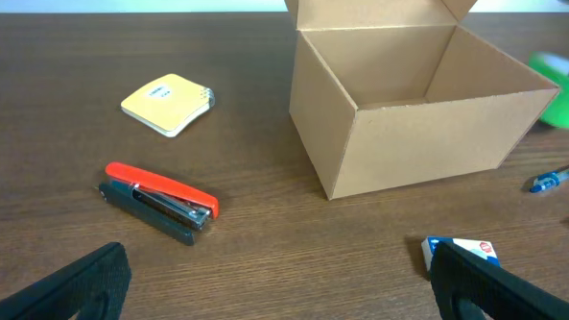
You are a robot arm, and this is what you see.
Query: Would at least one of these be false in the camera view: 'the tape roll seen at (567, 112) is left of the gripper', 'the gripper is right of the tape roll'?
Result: Yes
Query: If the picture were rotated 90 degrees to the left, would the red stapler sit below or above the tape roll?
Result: Below
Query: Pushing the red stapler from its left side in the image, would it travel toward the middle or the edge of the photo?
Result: The middle
